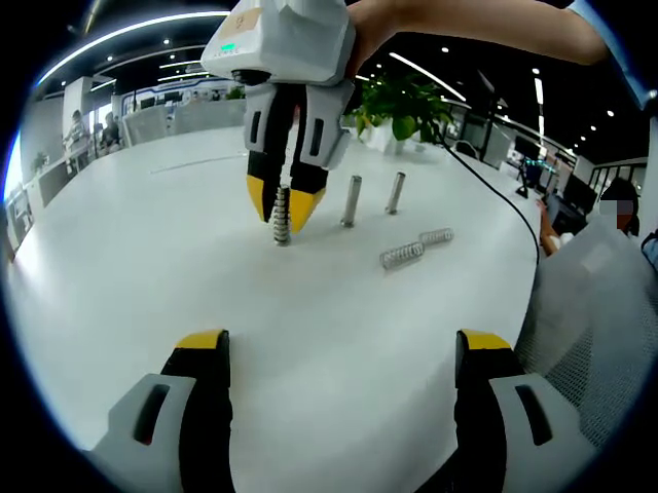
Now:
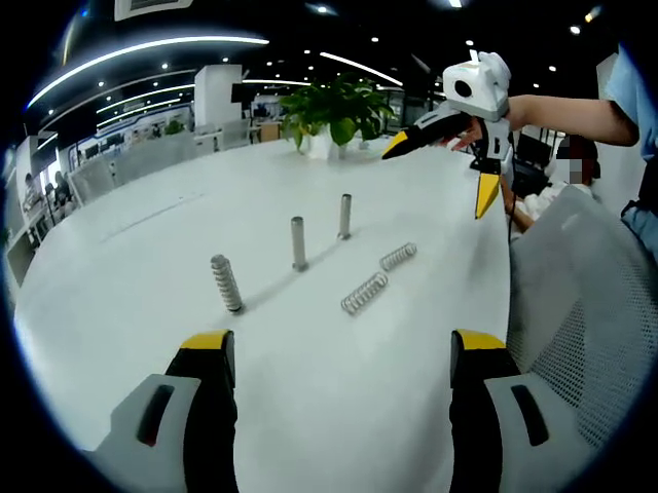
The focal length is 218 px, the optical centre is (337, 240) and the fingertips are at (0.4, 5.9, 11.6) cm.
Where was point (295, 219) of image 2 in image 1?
[354, 177]
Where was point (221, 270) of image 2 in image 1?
[284, 196]
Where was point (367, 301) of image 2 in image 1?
[403, 263]
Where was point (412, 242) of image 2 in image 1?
[451, 229]
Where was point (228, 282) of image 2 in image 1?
[285, 212]
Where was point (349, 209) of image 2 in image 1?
[400, 187]
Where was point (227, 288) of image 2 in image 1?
[283, 215]
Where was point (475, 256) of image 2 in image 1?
[504, 259]
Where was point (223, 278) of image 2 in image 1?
[283, 206]
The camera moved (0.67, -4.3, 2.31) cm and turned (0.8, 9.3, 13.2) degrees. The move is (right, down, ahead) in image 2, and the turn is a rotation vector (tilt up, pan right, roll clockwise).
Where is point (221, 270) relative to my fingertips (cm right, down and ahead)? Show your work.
Same point in image 1: (284, 196)
Lens distortion: too large to triangulate
Estimated depth ≈ 14.8 cm
Right of the camera ≈ -8.8 cm
Down from the camera ≈ 2.3 cm
Offset = (right, down, depth) - fingertips = (-8.8, 2.3, 14.8) - (0.4, 5.9, 11.6) = (-9.2, -3.6, 3.2) cm
If I closed now, would that point be between the fingertips? no
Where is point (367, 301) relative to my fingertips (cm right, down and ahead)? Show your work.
Same point in image 1: (403, 263)
Lens distortion: small
Without the rotation = (403, 263) rotated by (-0.8, -9.3, -13.2) degrees = (370, 254)
Parallax in y = 254 - 301 = -47 px
Pixels from centre = 254 - 240 = 14 px
Depth = (focal length × move down - pixels from centre × move ahead) / parallax = (218 × (-4.3) - 14 × 2.31) / (-47) = (-937.4 - 32.34) / (-47) = -969.74 / (-47) = 20.6 cm
Right of the camera ≈ 3.0 cm
Down from the camera ≈ 6.1 cm
Offset = (right, down, depth) - fingertips = (3.0, 6.1, 20.6) - (0.4, 5.9, 11.6) = (2.6, 0.2, 9.0) cm
If I closed now, would that point be between the fingertips? no
